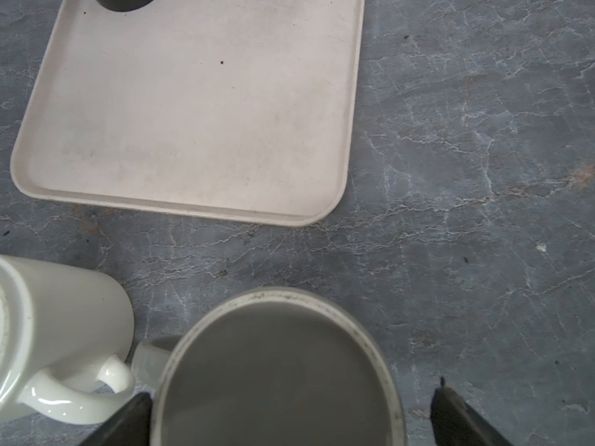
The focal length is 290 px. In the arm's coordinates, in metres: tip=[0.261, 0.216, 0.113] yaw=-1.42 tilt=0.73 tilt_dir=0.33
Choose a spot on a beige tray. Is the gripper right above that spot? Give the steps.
Beige tray: pixel (191, 109)
Spot straight below the gripper: (314, 364)
Gap right in the picture ~ -0.096 m
Gap up in the picture ~ 0.185 m
Picture right, in the arm's axes = (cos(yaw), sin(yaw)) = (cos(-1.42), sin(-1.42)) = (0.150, -0.989)
Picture up, in the arm's axes = (-sin(yaw), cos(yaw)) = (0.989, 0.150)
Move = gap right * picture right + gap up * picture up = -0.096 * (0.150, -0.989) + 0.185 * (0.989, 0.150) = (0.169, 0.123) m
New position = tip + move = (0.261, 0.216) + (0.169, 0.123) = (0.430, 0.339) m
Length of the move = sqrt(0.169**2 + 0.123**2) = 0.209 m
Lined up (within 0.02 m)? 0.209 >= 0.02, so no
